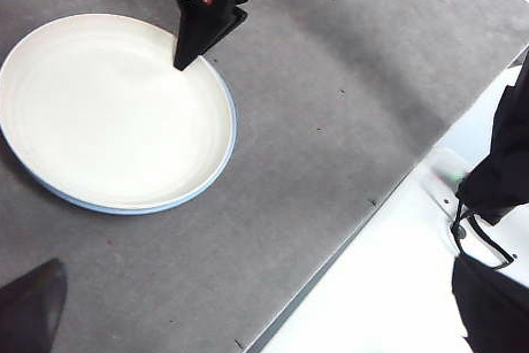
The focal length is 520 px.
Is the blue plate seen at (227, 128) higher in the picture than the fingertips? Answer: Yes.
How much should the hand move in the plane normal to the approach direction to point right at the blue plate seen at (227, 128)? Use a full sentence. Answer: Aligning the claw with the blue plate seen at (227, 128) in the gripper's frame takes 4 cm left and 10 cm down.
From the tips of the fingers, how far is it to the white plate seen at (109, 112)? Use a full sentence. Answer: The distance separating the white plate seen at (109, 112) from the fingertips is 43 cm.
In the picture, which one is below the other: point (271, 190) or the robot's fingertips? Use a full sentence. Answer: In the picture, the robot's fingertips are below point (271, 190).
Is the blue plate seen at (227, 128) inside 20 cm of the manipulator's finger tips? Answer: No.
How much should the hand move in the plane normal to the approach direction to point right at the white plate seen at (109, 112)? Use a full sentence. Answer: To line the gripper up with the white plate seen at (109, 112) in its own frame, it should move 15 cm left and 8 cm down.
